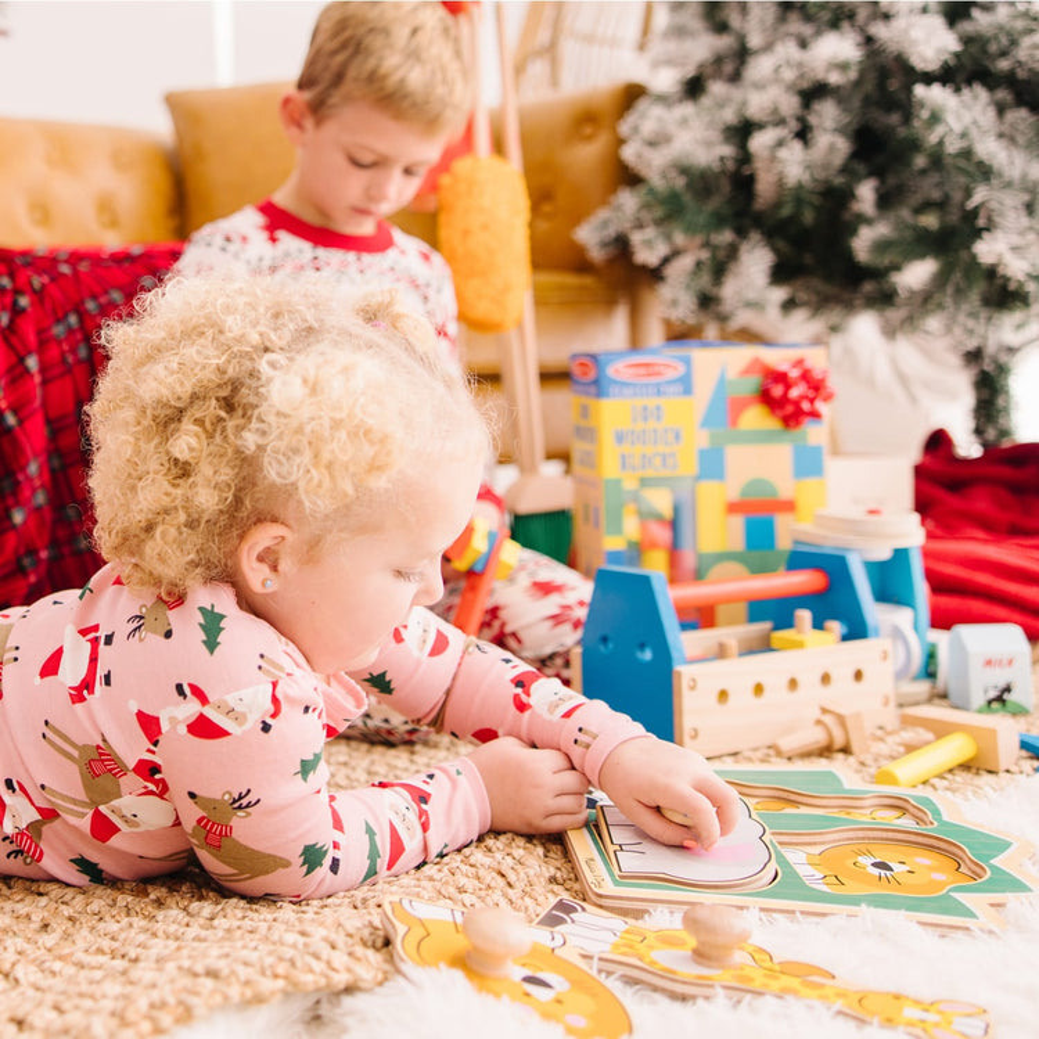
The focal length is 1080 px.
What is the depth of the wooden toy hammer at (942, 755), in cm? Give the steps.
Edge pixels: (882, 767), (1013, 766)
Physical span across the view ~ 10.7 cm
Span in pixels = sqrt((1013 - 882)**2 + (767 - 766)**2) = 131 px
Depth = focal length * physical span / span in pixels = 1080 * 10.7 / 131 = 88.2 cm
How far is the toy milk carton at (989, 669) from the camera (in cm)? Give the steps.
Edge pixels: (989, 623), (989, 712)
Physical span across the view ~ 8.4 cm
Span in pixels = 712 - 623 = 89 px
Depth = focal length * physical span / span in pixels = 1080 * 8.4 / 89 = 101.9 cm
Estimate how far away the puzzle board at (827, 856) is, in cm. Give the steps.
Edge pixels: (563, 839), (1020, 862)
Physical span across the view ~ 28.4 cm
Span in pixels = sqrt((1020 - 563)**2 + (862 - 839)**2) = 458 px
Depth = focal length * physical span / span in pixels = 1080 * 28.4 / 458 = 67.0 cm
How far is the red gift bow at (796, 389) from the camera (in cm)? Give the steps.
Edge pixels: (759, 394), (833, 394)
Physical span across the view ~ 8.4 cm
Span in pixels = 833 - 759 = 74 px
Depth = focal length * physical span / span in pixels = 1080 * 8.4 / 74 = 122.6 cm
